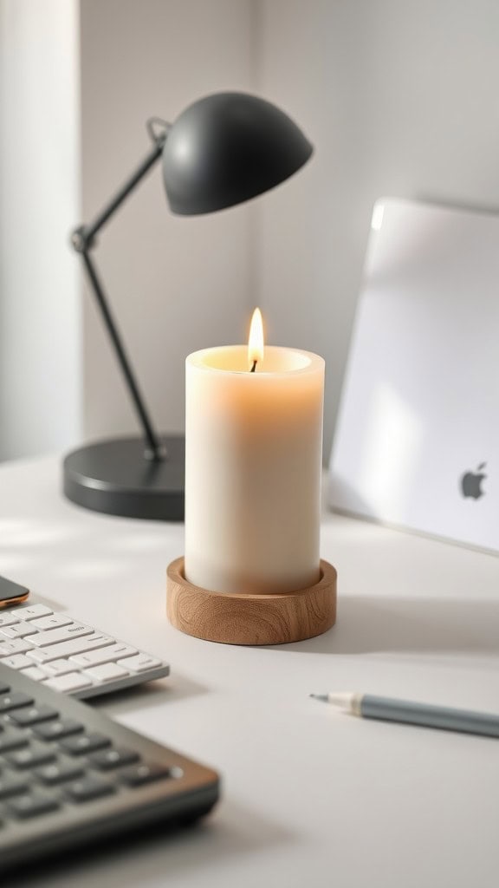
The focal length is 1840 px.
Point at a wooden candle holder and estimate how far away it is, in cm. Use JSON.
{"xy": [250, 611], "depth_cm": 102.1}
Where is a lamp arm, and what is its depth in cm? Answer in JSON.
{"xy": [84, 250], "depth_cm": 130.2}
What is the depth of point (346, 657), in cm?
101.5
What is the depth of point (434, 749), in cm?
91.2
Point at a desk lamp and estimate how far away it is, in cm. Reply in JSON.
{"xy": [194, 185], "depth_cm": 115.8}
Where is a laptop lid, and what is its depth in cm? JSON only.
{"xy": [425, 377], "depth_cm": 125.0}
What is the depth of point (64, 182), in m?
1.399
